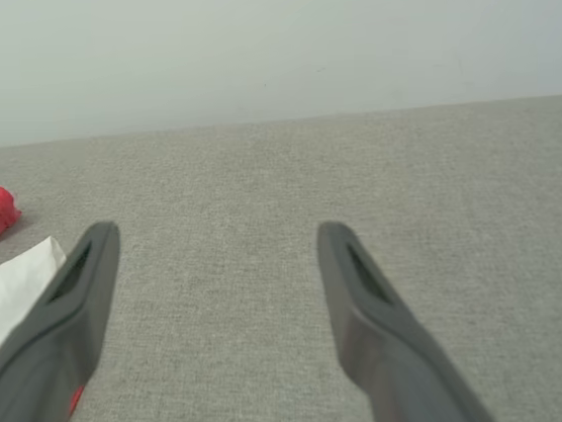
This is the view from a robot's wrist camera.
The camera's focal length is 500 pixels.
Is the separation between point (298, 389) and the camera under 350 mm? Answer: Yes.
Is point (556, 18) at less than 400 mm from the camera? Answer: No.
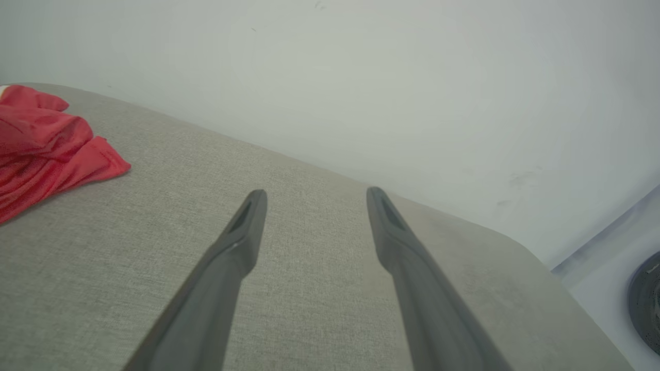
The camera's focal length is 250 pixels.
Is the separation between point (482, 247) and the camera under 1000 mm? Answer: Yes.
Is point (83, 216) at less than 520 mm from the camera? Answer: Yes.
